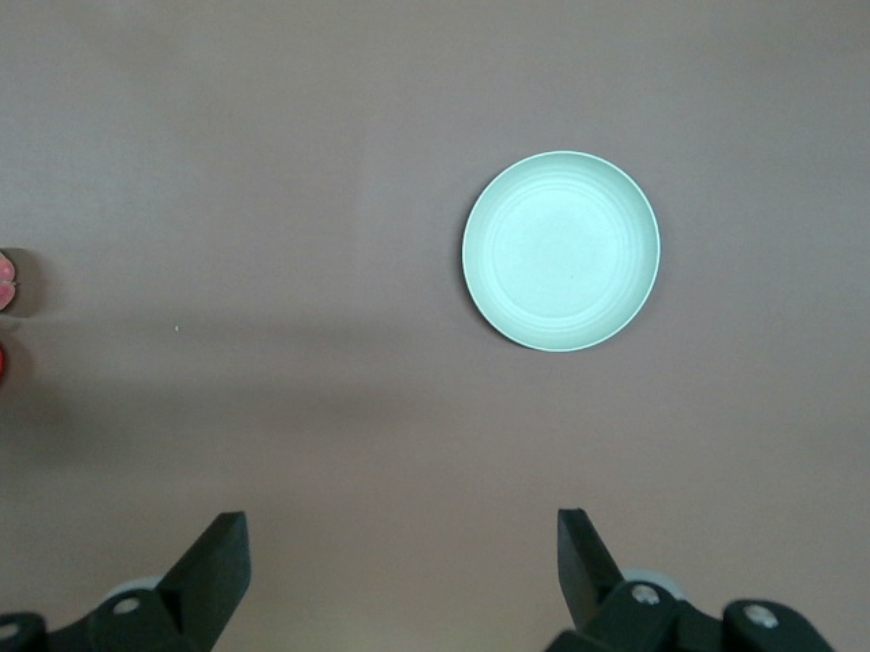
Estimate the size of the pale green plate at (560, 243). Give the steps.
True size ≈ 22.3 cm
Opposite edges: (489, 322), (631, 180)
Size in pixels = √((631 − 489)² + (322 − 180)²) = 201 px
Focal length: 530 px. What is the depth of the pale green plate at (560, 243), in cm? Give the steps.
Distance = focal length × true size ÷ size in pixels = 530 × 22.3 ÷ 201 = 58.8 cm
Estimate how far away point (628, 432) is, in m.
0.64
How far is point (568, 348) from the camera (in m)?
0.61
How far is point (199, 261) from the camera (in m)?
0.61
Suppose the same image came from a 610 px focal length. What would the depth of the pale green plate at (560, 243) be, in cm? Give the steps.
Distance = focal length × true size ÷ size in pixels = 610 × 22.3 ÷ 201 = 67.7 cm
